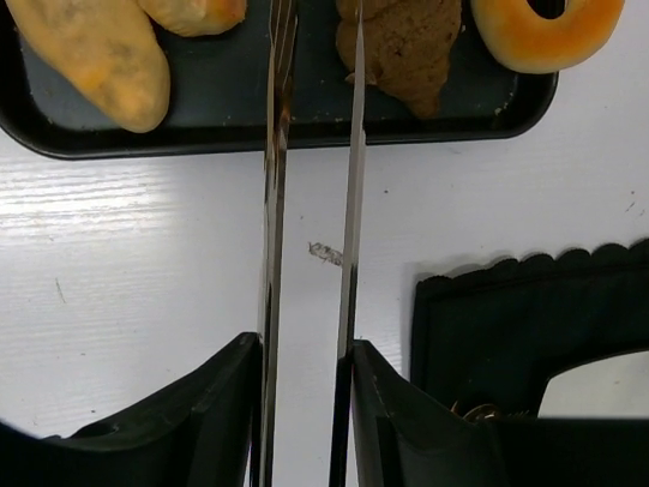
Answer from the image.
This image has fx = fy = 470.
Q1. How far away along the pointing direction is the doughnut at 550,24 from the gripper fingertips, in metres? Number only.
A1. 0.212

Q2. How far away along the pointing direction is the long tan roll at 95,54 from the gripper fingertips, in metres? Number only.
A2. 0.156

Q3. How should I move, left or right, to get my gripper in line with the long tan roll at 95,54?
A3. left

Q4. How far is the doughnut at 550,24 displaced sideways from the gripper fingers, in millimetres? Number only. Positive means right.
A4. +137

